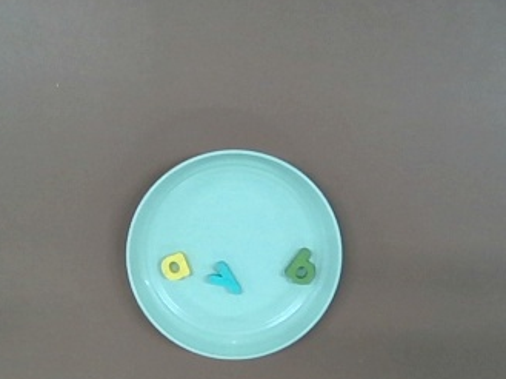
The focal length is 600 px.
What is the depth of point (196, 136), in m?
0.552
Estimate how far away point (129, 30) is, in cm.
53.5
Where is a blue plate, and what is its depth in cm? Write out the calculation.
Location: (233, 248)
Edge pixels: (126, 254), (342, 254)
Size in pixels = 342 - 126 = 216 px
Real size ≈ 19.9 cm
Depth = focal length × real size / size in pixels = 600 × 19.9 / 216 = 55.3 cm
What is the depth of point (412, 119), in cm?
54.3
